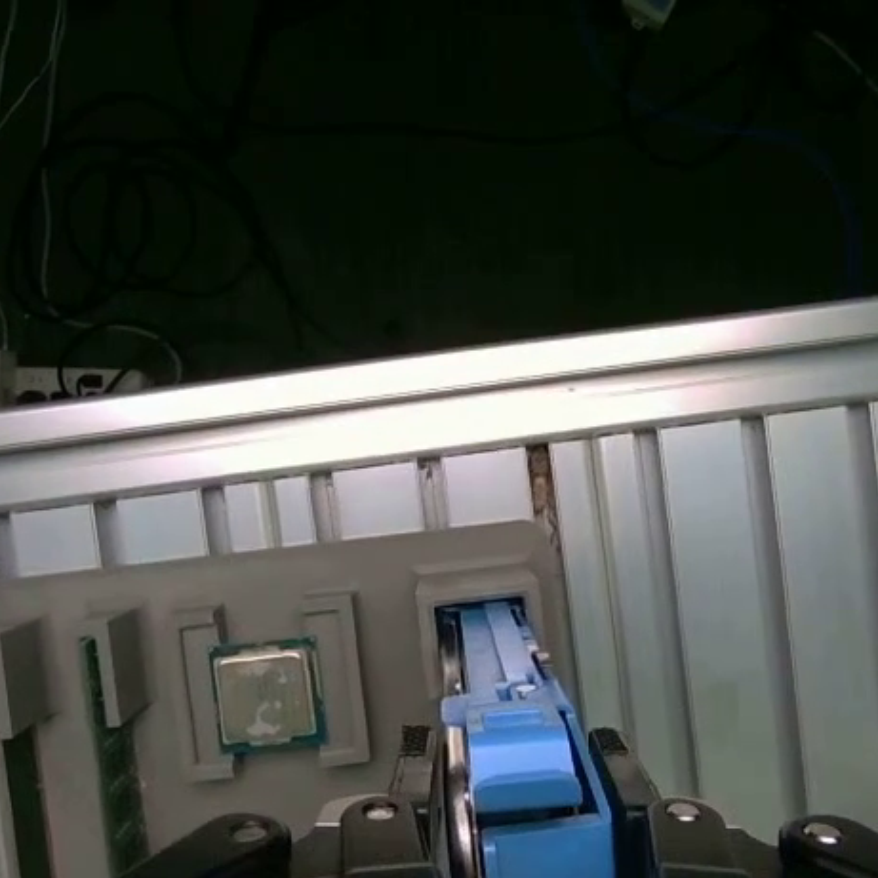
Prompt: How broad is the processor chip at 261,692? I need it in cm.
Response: 4cm

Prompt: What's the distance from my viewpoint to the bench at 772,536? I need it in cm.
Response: 28cm

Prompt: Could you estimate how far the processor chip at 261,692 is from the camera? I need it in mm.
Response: 254mm

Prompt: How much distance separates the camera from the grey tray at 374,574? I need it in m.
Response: 0.27m

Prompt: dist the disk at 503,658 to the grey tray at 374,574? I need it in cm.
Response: 9cm

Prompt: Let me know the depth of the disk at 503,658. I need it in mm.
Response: 185mm

